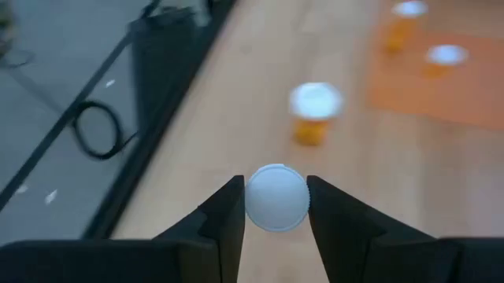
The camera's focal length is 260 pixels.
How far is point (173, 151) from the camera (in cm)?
30.9
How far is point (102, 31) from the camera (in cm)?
181.1
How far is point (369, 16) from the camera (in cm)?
40.5
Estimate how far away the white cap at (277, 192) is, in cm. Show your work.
Real size: about 2.5 cm
Edge pixels: (277, 164), (277, 231)
Apparent size = 231 - 164 = 67 px
Distance from the camera = focal length * real size / apparent size = 260 * 2.5 / 67 = 9.7 cm
